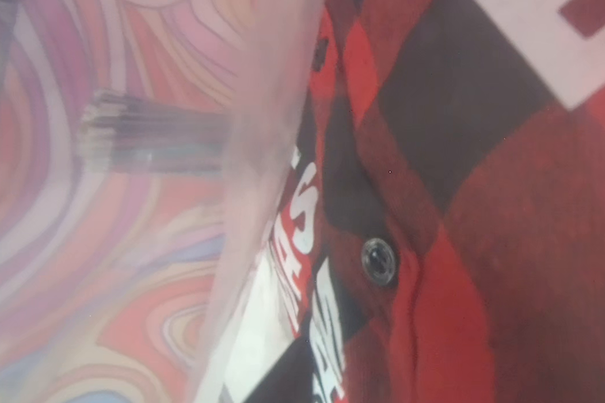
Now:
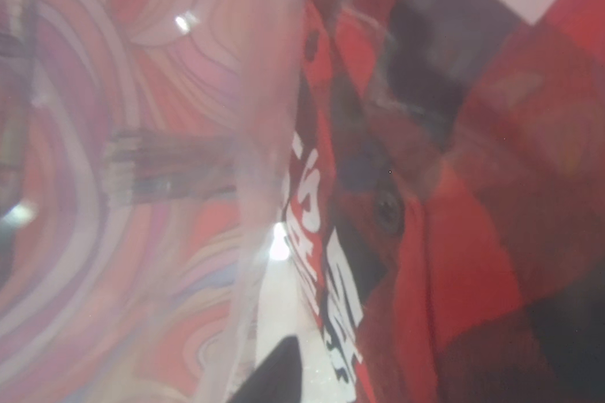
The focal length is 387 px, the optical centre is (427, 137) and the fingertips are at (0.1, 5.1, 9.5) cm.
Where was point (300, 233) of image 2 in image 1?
[289, 250]
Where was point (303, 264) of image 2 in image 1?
[287, 280]
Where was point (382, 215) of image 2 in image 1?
[371, 262]
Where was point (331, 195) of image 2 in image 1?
[322, 223]
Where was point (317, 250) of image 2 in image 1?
[305, 272]
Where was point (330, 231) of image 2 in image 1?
[322, 258]
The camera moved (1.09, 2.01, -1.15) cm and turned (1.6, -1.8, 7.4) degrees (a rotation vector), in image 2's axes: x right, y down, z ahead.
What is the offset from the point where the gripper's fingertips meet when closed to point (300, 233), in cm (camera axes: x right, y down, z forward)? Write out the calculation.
In image 1: (289, 250)
Lens distortion: small
With the camera's turn undone = (289, 250) rotated by (-1.6, 1.8, -7.4) degrees = (318, 277)
Disparity in y = 277 − 233 = 44 px
Pixels from centre = 277 − 137 = 140 px
Depth = (focal length × move down − pixels from centre × move ahead) / disparity = (387 × 2.01 − 140 × (-1.15)) / 44 = (777.87 − (-161)) / 44 = 938.87 / 44 = 21.3 cm
Right of the camera ≈ -6.9 cm
Down from the camera ≈ 4.9 cm
From the fingertips = (right, down, depth) − fingertips = (-6.9, 4.9, 21.3) − (0.1, 5.1, 9.5) = (-7.0, -0.2, 11.8) cm
Between the fingers? no
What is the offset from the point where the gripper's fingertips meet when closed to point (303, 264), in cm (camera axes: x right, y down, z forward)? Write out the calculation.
In image 1: (287, 280)
Lens distortion: small
With the camera's turn undone = (287, 280) rotated by (-1.6, 1.8, -7.4) degrees = (319, 307)
Disparity in y = 307 − 264 = 43 px
Pixels from centre = 307 − 137 = 170 px
Depth = (focal length × move down − pixels from centre × move ahead) / disparity = (387 × 2.01 − 170 × (-1.15)) / 43 = (777.87 − (-195.5)) / 43 = 973.37 / 43 = 22.6 cm
Right of the camera ≈ -7.2 cm
Down from the camera ≈ 6.9 cm
From the fingertips = (right, down, depth) − fingertips = (-7.2, 6.9, 22.6) − (0.1, 5.1, 9.5) = (-7.3, 1.8, 13.1) cm
Between the fingers? no
